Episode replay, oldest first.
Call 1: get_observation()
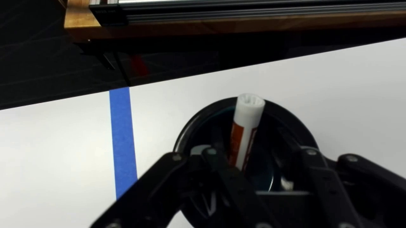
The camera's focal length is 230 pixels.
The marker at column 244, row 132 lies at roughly 6.4 inches from the camera.
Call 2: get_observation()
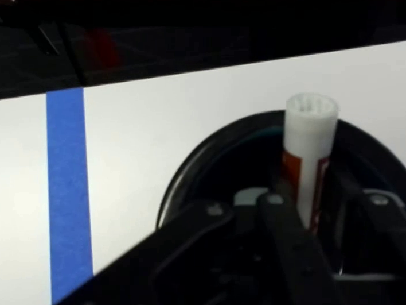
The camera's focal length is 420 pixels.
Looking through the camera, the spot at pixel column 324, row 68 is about 10.6 inches away.
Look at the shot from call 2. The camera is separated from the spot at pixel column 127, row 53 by 43.3 inches.
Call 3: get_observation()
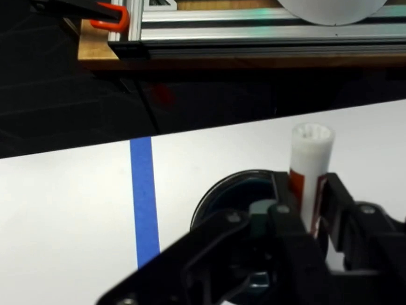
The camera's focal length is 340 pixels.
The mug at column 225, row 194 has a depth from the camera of 10.5 inches.
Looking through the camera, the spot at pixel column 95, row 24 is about 15.3 inches away.
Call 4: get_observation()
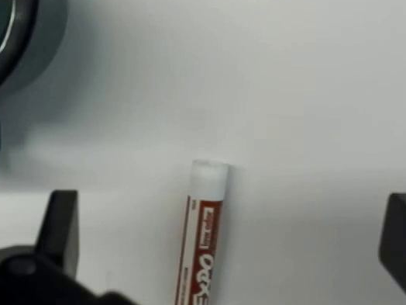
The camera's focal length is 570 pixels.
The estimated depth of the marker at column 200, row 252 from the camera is 11.5 inches.
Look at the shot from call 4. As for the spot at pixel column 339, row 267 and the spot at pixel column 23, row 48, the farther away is the spot at pixel column 339, row 267.
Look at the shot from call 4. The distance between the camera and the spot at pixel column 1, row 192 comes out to 11.6 inches.
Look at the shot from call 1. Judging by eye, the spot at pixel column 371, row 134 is 10.0 inches from the camera.
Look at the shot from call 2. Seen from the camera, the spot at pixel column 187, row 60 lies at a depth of 43.0 inches.
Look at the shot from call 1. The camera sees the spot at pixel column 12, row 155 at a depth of 10.2 inches.
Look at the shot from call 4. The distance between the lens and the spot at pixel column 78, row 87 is 11.3 inches.
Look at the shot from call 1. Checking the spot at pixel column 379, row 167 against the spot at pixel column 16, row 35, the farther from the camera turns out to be the spot at pixel column 16, row 35.
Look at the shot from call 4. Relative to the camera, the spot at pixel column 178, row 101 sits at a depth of 11.5 inches.
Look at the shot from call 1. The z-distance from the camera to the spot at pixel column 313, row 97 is 10.5 inches.
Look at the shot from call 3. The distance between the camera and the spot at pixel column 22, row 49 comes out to 53.5 inches.
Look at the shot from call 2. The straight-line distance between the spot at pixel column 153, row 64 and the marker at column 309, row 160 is 38.7 inches.
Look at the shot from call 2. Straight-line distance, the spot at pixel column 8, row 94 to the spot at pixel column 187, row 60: 18.7 inches.
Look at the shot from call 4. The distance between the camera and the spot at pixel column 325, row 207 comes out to 12.0 inches.
